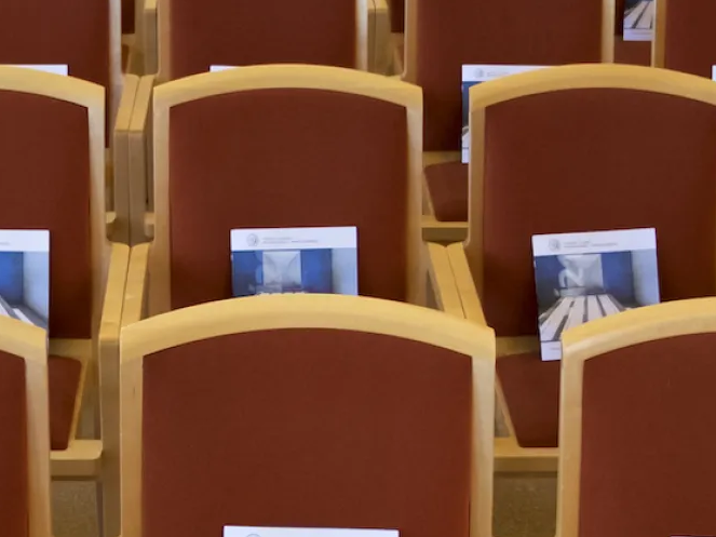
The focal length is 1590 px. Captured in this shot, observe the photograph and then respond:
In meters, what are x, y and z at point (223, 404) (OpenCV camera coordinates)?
(-0.17, 0.18, 2.05)

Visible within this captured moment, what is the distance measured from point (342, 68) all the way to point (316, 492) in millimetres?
1111

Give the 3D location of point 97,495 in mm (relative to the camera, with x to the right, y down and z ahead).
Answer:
(-447, 389, 2720)

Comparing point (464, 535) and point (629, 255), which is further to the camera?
point (629, 255)

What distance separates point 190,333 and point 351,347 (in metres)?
0.21

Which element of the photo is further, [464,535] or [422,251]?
[422,251]

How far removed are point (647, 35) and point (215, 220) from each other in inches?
73.8

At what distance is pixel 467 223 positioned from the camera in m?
3.34

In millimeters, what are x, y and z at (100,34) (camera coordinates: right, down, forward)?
(-554, -506, 3420)

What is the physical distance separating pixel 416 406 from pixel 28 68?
1.12m

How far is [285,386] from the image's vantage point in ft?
6.71

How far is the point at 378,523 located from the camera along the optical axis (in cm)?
208

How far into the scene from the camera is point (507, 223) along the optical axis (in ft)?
9.47

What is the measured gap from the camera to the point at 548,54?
349 centimetres

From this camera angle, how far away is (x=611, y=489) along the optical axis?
212 cm

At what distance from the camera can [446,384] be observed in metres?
2.06

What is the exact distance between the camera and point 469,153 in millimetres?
2935

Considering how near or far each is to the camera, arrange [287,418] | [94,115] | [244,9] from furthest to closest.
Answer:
[244,9] > [94,115] > [287,418]

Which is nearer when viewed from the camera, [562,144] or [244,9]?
[562,144]

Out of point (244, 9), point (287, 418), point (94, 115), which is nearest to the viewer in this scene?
point (287, 418)

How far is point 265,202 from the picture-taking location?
2.79 m

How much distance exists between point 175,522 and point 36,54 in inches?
63.6

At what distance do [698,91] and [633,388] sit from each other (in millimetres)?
925
